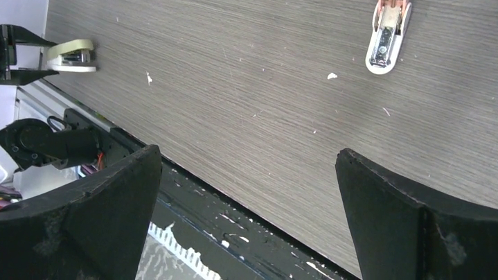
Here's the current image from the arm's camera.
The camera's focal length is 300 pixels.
Query: Left or right: where is the stapler located at <393, 10> relative to the jaws?
Result: right
Query: would 30 cm of forward travel leave the gripper short of the stapler located at <393, 10>
Result: No.
